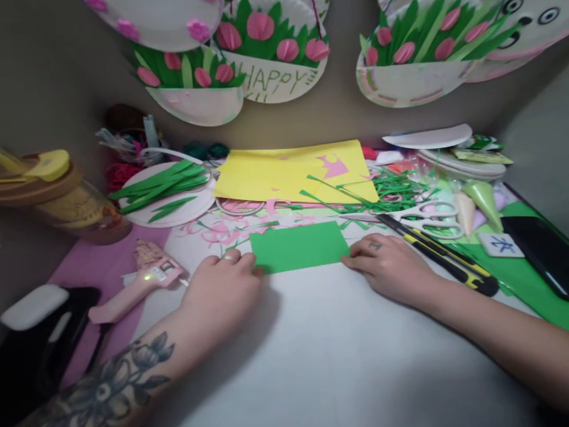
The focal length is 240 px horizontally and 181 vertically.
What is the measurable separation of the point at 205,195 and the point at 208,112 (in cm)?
19.9

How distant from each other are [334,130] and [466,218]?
350 mm

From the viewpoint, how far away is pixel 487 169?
1.422ft

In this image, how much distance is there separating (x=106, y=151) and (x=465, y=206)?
685 millimetres

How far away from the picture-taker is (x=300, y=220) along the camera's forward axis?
0.416m

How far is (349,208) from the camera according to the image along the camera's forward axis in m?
0.432

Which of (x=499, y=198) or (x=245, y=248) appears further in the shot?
(x=499, y=198)

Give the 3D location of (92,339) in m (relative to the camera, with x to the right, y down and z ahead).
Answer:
(-0.218, 0.189, 0.292)

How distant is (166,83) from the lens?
379 millimetres

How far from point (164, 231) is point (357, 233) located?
12.60 inches

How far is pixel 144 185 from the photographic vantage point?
0.441m

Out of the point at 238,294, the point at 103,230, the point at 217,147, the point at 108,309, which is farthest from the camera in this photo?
the point at 217,147

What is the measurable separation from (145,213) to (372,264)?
14.82 inches

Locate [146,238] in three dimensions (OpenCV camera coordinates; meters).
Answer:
(-0.222, 0.052, 0.396)

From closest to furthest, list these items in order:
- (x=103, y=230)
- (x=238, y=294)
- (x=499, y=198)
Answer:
(x=238, y=294)
(x=103, y=230)
(x=499, y=198)

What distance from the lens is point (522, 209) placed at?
42.9cm

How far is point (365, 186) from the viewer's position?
1.481 ft

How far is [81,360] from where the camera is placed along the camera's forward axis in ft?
0.929

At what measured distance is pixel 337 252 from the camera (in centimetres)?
37.6

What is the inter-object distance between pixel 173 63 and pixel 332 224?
1.376ft

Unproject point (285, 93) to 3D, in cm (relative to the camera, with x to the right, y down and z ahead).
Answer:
(0.1, -27.4, 39.2)

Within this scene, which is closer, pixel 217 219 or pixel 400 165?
pixel 217 219

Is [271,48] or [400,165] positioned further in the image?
[400,165]
